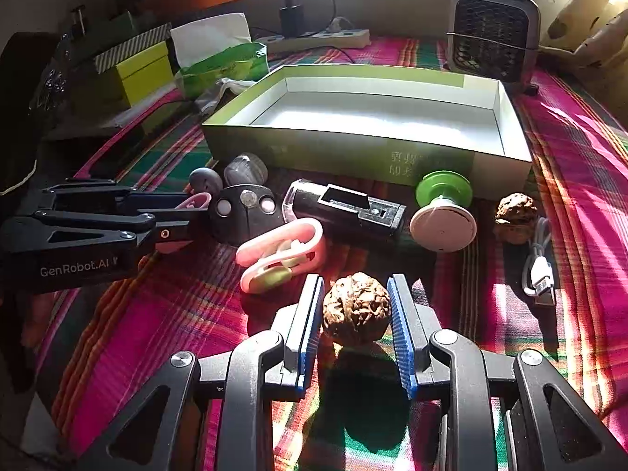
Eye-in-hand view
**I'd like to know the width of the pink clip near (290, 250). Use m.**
My estimate is 0.027 m.

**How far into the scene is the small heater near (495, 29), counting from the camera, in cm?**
Estimated at 25.8 cm.

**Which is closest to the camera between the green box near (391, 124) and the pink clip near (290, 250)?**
It looks like the pink clip is nearer.

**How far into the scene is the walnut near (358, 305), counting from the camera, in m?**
0.100 m.

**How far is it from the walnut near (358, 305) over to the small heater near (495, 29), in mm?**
That's roughly 337 mm.

